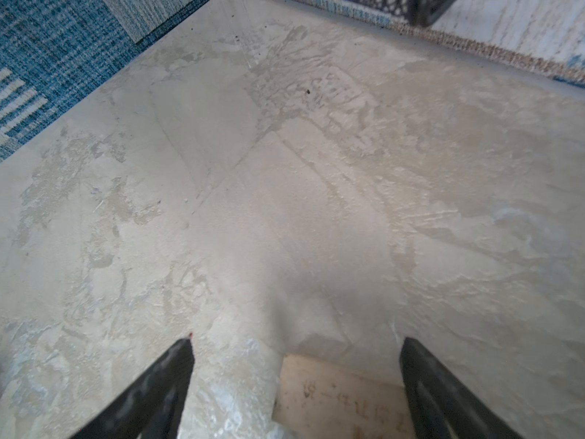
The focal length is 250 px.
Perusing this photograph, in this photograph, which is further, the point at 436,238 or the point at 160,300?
the point at 160,300

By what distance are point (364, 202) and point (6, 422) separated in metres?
0.246

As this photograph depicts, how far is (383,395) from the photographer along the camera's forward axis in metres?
0.095

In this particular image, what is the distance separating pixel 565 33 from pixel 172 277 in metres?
0.287

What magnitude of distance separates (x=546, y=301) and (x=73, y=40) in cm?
52.8

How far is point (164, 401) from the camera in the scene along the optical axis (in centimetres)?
8.0

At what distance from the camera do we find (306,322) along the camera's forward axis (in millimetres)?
128

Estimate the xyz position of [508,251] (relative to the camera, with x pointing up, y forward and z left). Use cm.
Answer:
(-1.4, 11.6, -10.3)

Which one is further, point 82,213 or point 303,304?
point 82,213

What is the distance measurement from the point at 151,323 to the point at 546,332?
197 millimetres

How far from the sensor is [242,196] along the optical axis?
0.571ft

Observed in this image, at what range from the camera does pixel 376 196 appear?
0.146 metres

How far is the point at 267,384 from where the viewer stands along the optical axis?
121 mm

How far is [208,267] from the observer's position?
0.158 metres

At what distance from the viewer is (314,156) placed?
171 mm

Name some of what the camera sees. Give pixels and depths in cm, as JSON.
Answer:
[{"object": "flat pale block", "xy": [341, 399], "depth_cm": 9.8}]

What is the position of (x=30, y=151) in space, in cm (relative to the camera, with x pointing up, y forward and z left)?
(7.3, 29.0, 30.1)

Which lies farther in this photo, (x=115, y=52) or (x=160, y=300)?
(x=115, y=52)
